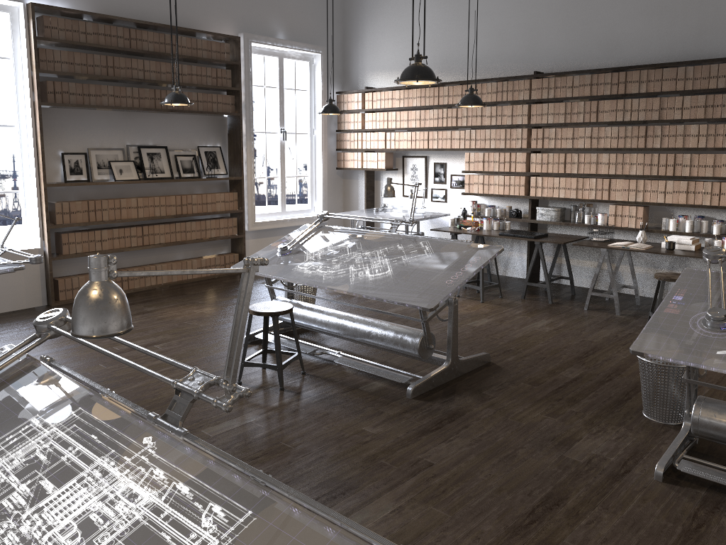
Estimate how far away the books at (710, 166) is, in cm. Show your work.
Opposite edges: (710, 154), (709, 176)
Actual span: about 22.0 cm
Apparent span = sqrt((710 - 709)^2 + (176 - 154)^2) = 22 px
Focal length: about 630 px
Distance = focal length * actual span / apparent span = 630 * 22.0 / 22 = 630.0 cm
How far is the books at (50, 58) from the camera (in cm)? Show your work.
Opposite edges: (49, 48), (50, 71)
Actual span: about 23.3 cm
Apparent span = sqrt((50 - 49)^2 + (71 - 48)^2) = 23 px
Distance = focal length * actual span / apparent span = 630 * 23.3 / 23 = 638.2 cm
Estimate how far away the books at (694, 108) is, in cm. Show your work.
Opposite edges: (694, 95), (694, 118)
Actual span: about 22.6 cm
Apparent span = 118 - 95 = 23 px
Distance = focal length * actual span / apparent span = 630 * 22.6 / 23 = 619.0 cm
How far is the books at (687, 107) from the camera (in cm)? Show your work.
Opposite edges: (687, 95), (685, 119)
Actual span: about 22.9 cm
Apparent span = sqrt((687 - 685)^2 + (119 - 95)^2) = 24 px
Distance = focal length * actual span / apparent span = 630 * 22.9 / 24 = 601.1 cm
